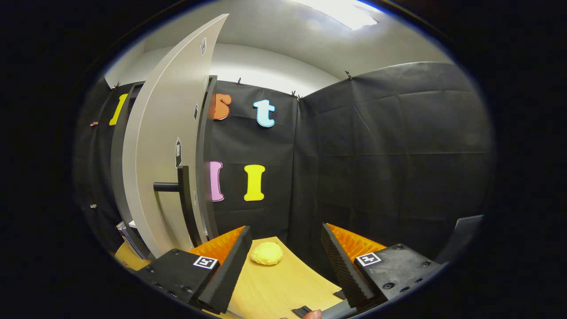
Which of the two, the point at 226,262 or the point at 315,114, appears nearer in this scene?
the point at 226,262

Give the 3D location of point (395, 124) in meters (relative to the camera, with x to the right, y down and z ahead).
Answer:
(0.529, -0.206, 0.500)

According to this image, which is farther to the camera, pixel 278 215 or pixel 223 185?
pixel 278 215

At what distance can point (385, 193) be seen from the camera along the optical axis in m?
0.545

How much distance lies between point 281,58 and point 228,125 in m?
1.201

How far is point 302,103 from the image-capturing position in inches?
45.71

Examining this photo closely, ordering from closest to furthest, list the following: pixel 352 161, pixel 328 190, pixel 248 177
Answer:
pixel 352 161 → pixel 328 190 → pixel 248 177

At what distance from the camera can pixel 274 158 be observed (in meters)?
1.147

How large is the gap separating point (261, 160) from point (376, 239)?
99.1cm

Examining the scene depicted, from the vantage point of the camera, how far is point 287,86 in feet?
4.169

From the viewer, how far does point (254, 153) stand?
3.481 ft

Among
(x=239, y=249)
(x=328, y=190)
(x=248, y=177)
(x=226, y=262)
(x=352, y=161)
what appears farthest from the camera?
(x=248, y=177)

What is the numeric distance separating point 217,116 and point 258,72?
2.346 feet

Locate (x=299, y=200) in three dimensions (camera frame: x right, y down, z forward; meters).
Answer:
(0.122, 0.349, 1.135)

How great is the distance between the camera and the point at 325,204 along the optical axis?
0.877 m

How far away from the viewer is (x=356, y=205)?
67.5 centimetres

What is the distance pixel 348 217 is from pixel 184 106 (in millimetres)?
895

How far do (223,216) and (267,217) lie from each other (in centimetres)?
37.4

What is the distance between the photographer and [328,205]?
0.857 m

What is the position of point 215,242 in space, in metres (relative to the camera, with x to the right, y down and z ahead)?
(-0.061, 0.080, 0.097)

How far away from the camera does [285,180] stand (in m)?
1.193

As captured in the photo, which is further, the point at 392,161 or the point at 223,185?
the point at 223,185

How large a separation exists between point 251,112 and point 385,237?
4.246 ft
